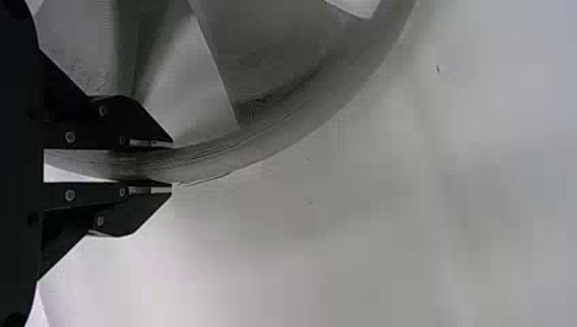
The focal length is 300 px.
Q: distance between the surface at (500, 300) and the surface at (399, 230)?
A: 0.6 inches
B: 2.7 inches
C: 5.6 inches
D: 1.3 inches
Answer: B
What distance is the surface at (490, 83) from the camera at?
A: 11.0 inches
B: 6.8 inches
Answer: B
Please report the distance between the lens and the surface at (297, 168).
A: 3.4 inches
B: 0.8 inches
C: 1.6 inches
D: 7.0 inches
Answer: D
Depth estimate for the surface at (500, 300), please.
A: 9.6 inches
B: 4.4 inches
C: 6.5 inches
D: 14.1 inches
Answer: C
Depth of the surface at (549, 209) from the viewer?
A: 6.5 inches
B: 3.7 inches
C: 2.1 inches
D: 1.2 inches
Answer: A
